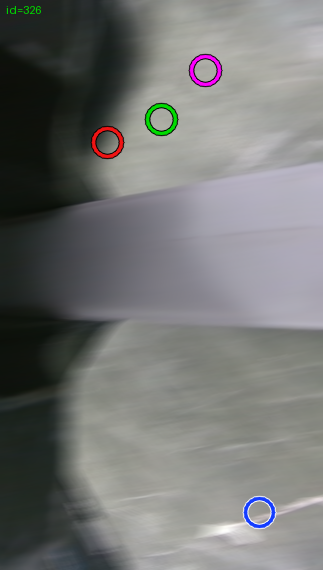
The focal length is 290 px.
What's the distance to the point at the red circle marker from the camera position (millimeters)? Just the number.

180

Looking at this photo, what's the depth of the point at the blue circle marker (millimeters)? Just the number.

165

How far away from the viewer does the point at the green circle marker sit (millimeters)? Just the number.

159

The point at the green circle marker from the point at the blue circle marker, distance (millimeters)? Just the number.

230

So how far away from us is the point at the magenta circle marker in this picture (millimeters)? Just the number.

143

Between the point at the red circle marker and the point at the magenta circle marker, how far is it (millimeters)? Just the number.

69

